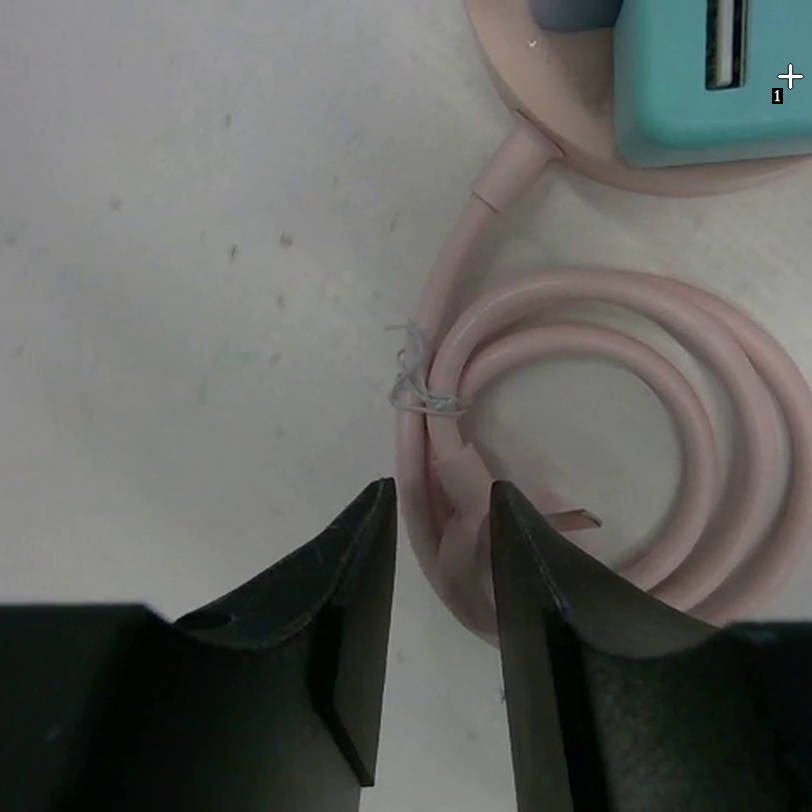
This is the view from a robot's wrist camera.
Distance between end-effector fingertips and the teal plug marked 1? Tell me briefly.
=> About 0.100m.
